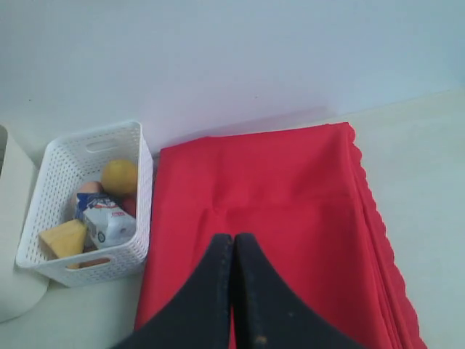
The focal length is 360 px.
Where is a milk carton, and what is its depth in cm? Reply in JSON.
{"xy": [106, 219], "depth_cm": 44.3}
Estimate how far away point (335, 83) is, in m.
0.545
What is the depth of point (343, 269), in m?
0.409
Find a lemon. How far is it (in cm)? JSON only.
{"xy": [118, 177], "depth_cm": 51.4}
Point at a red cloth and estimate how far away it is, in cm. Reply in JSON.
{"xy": [276, 197], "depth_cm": 49.9}
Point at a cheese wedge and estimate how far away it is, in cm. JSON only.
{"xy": [64, 238], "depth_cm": 44.6}
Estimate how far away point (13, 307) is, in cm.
44.4
